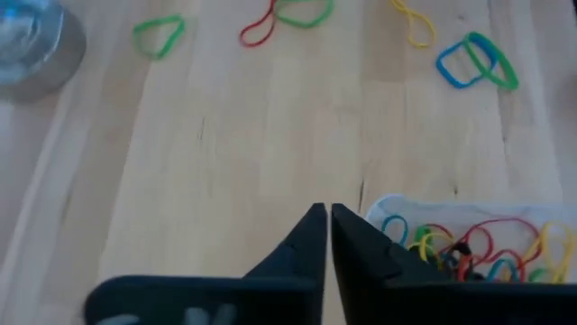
Input: How much distance lies between the surface at (410,221) and the surface at (185,22), point to point (inches)? Return JSON.
Output: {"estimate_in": 13.0}
Input: I want the one farther from the camera, the surface at (185,22) or the surface at (410,221). Return JSON.
Output: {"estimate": "surface at (185,22)"}
Input: Depth estimate for the surface at (52,117), please. Answer in inches. Return JSON.
Output: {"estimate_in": 12.3}
Input: Not the pixel distance, the real one: how far is the surface at (59,289) from the surface at (526,124) (inches)? Return JSON.
Output: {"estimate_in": 18.6}
Input: How far off is the surface at (526,124) from whoever took this picture (inches)? Return JSON.
Output: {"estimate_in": 11.4}
